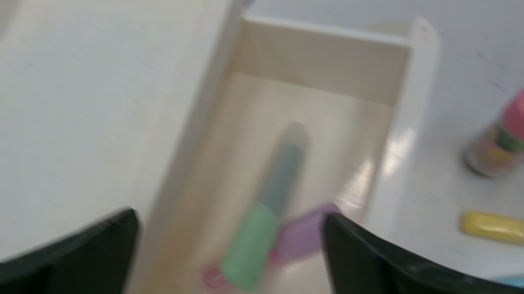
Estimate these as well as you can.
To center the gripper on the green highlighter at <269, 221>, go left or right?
Right.
